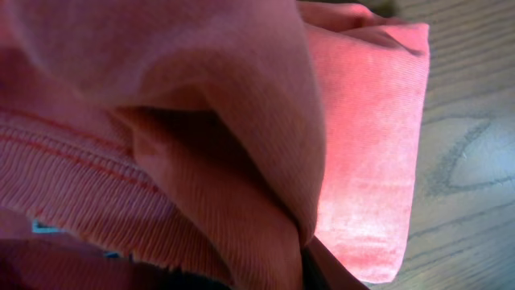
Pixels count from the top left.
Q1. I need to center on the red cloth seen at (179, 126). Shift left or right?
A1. left

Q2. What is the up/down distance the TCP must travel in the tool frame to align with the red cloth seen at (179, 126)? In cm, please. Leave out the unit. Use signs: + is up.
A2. 4.3

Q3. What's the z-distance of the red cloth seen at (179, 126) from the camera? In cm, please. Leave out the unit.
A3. 7.7

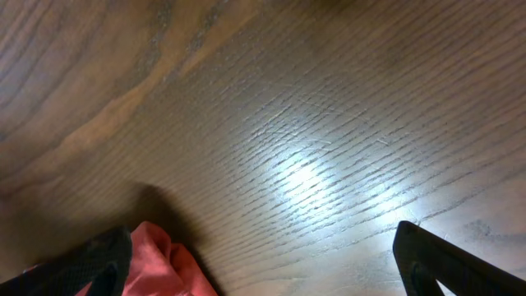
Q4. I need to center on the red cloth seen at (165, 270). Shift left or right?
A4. left

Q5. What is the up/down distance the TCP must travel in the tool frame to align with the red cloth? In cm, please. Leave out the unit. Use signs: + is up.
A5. -8.6

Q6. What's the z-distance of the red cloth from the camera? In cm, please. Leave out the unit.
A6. 18.7

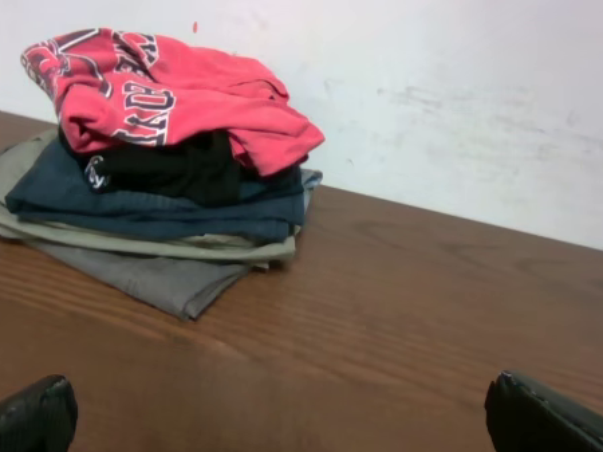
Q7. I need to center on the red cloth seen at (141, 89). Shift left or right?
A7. left

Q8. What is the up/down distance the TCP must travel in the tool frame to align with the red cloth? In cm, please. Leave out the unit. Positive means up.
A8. 2.7

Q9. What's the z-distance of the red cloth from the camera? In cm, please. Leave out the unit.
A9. 36.3

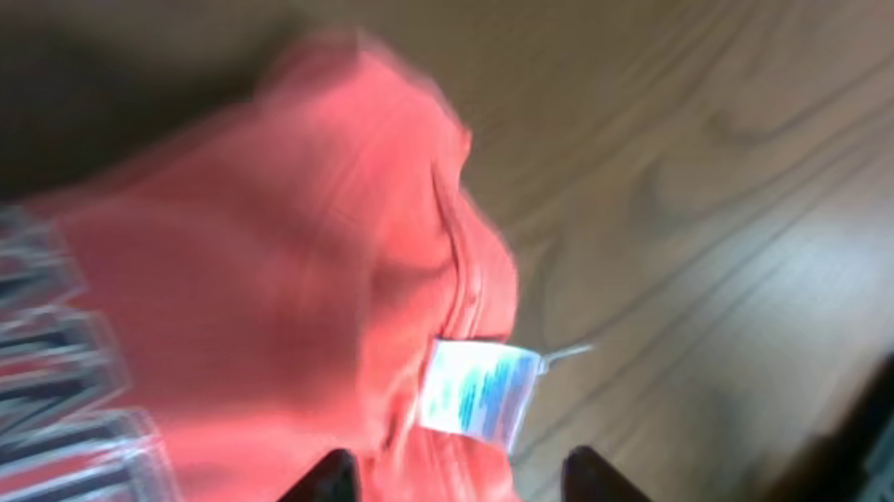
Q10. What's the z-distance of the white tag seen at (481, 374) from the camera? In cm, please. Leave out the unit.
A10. 21.1

